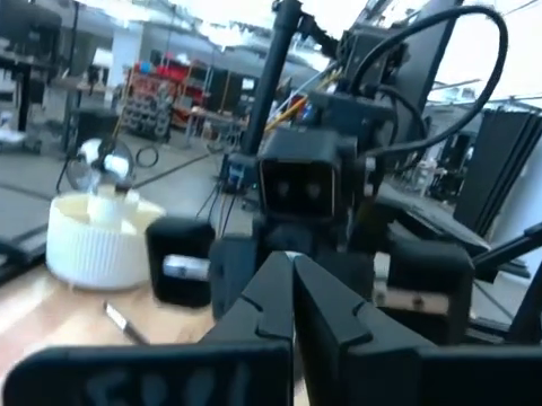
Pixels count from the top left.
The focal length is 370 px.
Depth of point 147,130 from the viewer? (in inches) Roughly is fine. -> 184 in
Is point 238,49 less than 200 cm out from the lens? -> no
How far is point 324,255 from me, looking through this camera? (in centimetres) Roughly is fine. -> 19 cm
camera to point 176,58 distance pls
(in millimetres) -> 4479 mm
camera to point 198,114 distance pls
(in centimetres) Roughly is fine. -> 471 cm
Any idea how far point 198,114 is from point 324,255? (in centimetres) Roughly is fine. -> 476 cm
